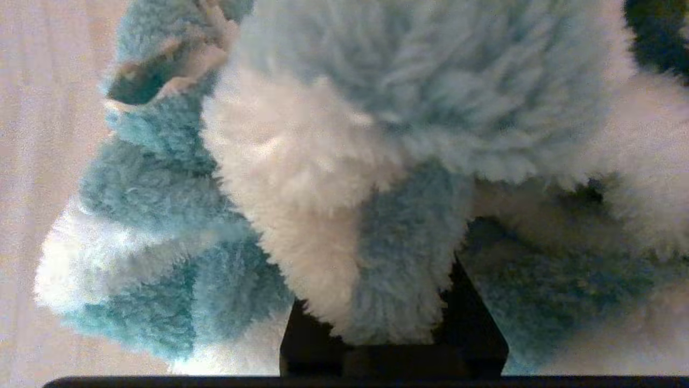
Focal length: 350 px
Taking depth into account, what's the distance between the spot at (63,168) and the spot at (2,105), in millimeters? approx 46 millimeters
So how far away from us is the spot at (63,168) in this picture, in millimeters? Roughly 149 millimeters.
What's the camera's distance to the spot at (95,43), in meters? 0.147 meters from the camera.
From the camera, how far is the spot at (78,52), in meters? 0.147 meters or so.
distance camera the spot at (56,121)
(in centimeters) Roughly 14.9 centimeters.
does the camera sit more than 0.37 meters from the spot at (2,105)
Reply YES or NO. NO.
